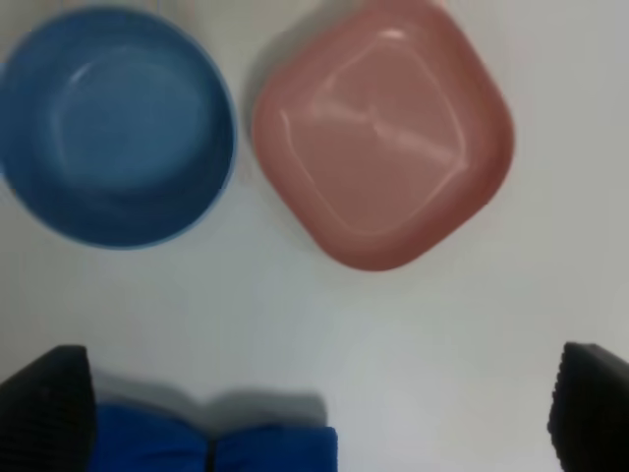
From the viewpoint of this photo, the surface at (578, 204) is 37.2 centimetres away.
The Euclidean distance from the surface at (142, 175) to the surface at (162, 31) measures 7.9 centimetres.
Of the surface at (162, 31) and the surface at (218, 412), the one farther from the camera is the surface at (218, 412).
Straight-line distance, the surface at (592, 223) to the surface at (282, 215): 19.3 centimetres.
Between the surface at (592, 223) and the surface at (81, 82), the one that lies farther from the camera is the surface at (592, 223).
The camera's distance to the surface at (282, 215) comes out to 35.1 centimetres.
